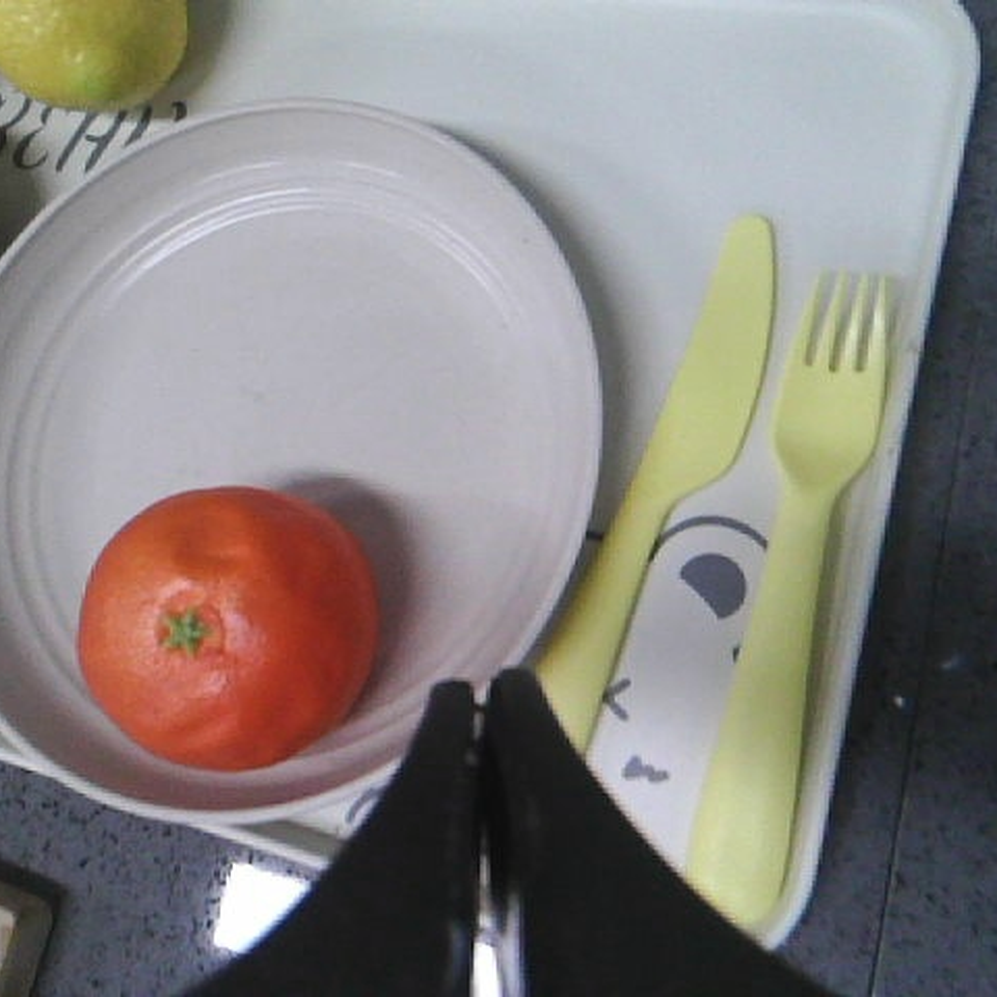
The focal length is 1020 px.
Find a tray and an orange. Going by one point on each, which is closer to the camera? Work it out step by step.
Tray: pixel (649, 123), depth ~ 29.4 cm
Orange: pixel (229, 613), depth ~ 22.9 cm
Comparison: 22.9 < 29.4
Closer to the camera: orange
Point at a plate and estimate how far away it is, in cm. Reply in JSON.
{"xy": [300, 295], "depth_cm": 31.1}
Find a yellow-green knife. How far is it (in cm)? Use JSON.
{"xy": [705, 416], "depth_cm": 26.7}
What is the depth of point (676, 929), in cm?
6.7
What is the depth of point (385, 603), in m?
0.28
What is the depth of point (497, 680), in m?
0.11
